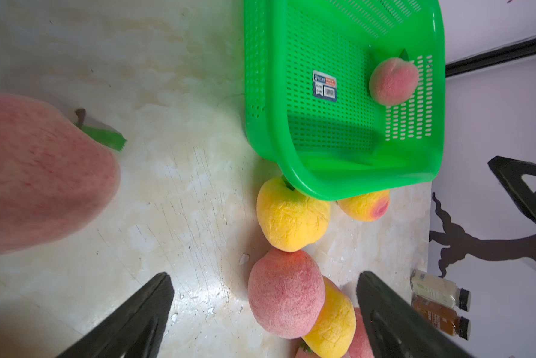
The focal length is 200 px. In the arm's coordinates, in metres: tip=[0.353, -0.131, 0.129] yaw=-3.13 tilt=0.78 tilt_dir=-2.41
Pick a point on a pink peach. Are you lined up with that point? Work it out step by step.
Pink peach: pixel (34, 171)
Spot straight below the gripper: (188, 230)
Offset right in the picture ≈ -0.084 m
Offset up in the picture ≈ 0.051 m
Picture right, in the arm's axes = (cos(yaw), sin(yaw)) = (cos(-3.13), sin(-3.13)) = (-1.000, -0.012)
Picture up, in the arm's axes = (-sin(yaw), cos(yaw)) = (0.012, -1.000)
Move = offset right × picture right + offset up × picture up = -0.084 × (-1.000, -0.012) + 0.051 × (0.012, -1.000) = (0.085, -0.050) m
New position = tip + move = (0.353, -0.131) + (0.085, -0.050) = (0.438, -0.181) m
Distance to move = √(0.085² + (-0.050)²) = 0.099 m
Lined up (within 0.02 m)? 0.099 ≥ 0.02, so no
